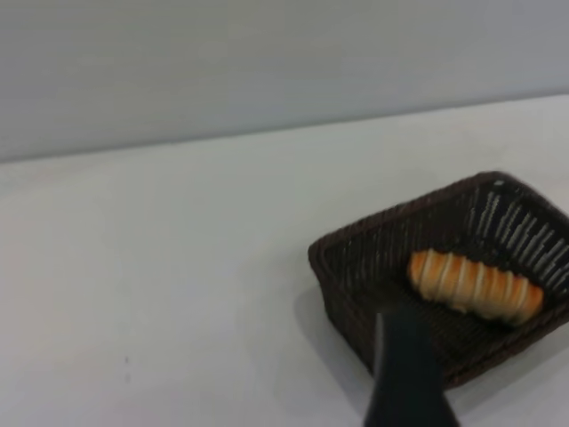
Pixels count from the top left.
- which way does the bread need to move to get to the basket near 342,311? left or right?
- Left
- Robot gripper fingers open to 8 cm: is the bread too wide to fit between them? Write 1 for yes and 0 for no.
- 0
